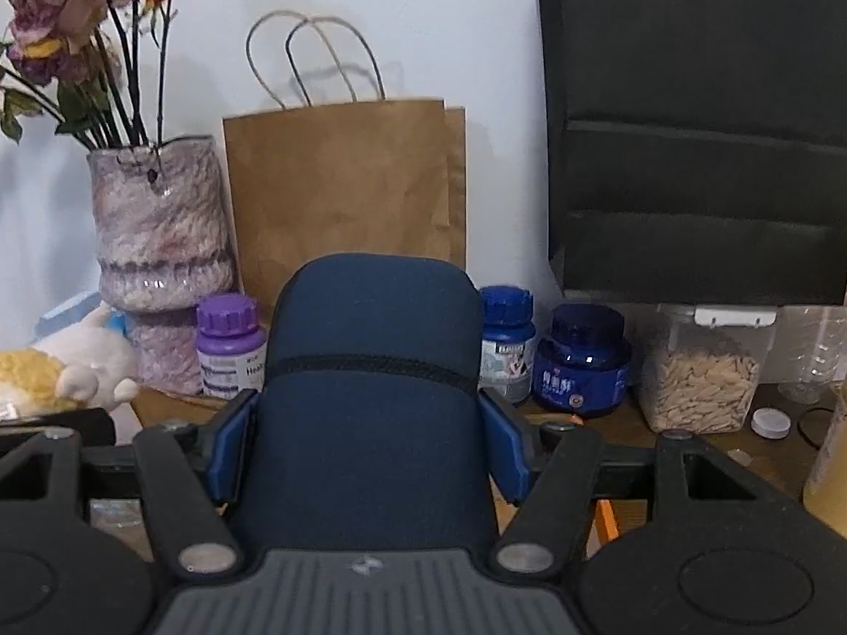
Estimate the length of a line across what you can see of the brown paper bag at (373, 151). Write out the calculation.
Physical size ~ 20.9 cm
Opposite edges: (228, 168), (463, 142)
Size in the image = sqrt((463 - 228)**2 + (168 - 142)**2) = 236 px
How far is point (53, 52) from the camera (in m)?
0.316
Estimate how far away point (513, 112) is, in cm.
44.9
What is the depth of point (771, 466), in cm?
32.3
